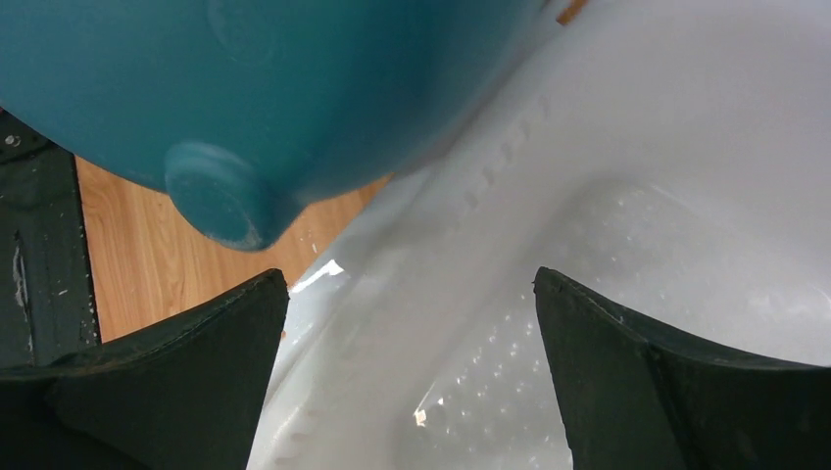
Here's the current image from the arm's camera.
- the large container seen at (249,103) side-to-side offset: 33 millimeters to the left
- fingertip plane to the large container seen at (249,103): 6 millimeters
